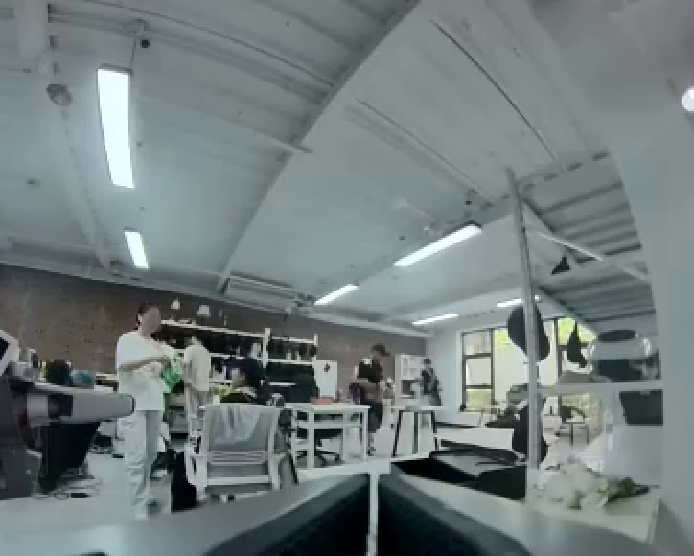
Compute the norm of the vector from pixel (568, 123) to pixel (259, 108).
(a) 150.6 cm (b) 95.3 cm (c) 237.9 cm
c
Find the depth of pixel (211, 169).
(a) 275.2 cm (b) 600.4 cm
a
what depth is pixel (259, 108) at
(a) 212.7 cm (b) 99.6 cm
a
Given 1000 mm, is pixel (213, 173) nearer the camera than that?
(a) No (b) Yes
a
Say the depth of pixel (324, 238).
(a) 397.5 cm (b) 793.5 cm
a
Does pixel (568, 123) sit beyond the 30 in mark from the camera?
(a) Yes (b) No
a
